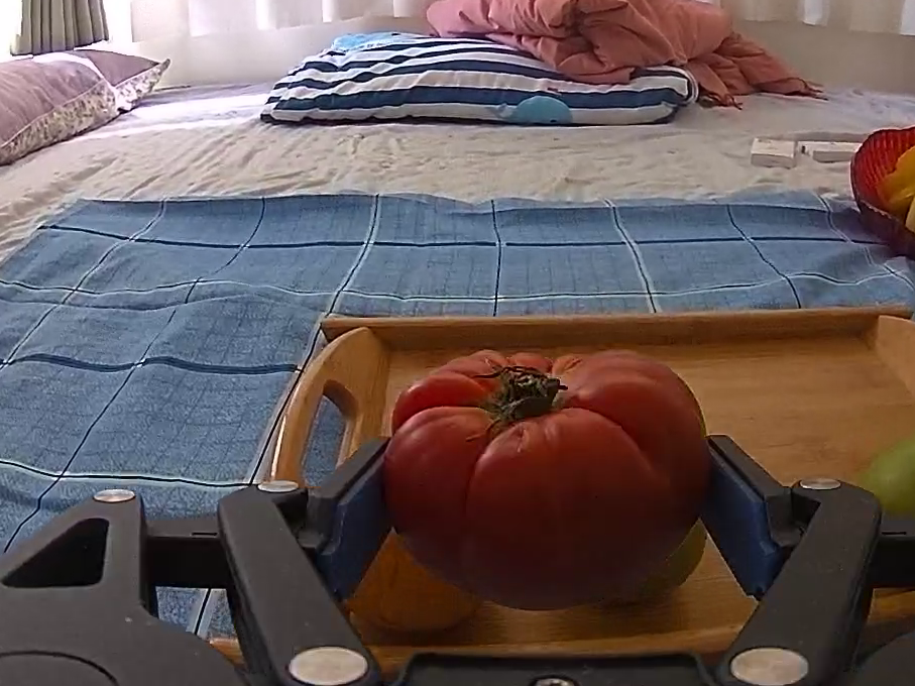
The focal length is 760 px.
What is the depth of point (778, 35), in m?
1.700
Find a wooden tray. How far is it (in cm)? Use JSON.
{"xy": [820, 383], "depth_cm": 40.5}
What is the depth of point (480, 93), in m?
1.136
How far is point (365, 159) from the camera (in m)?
0.926
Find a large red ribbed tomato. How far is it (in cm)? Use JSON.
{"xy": [548, 474], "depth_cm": 11.9}
